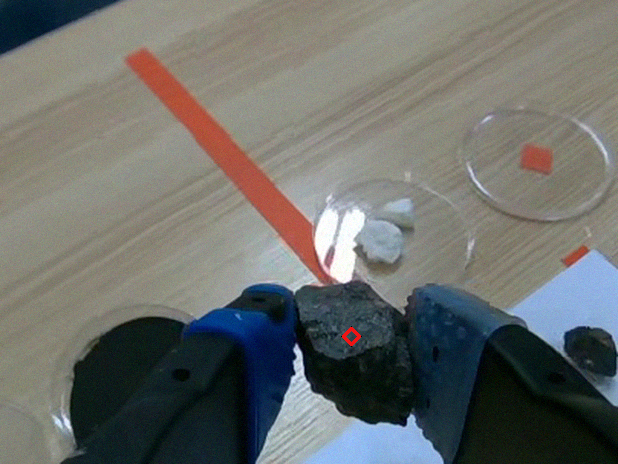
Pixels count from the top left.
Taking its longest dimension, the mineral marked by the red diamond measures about 3.6 centimeters.
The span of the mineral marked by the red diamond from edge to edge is 2.5 centimeters.
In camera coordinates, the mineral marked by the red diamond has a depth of 14.5 centimeters.
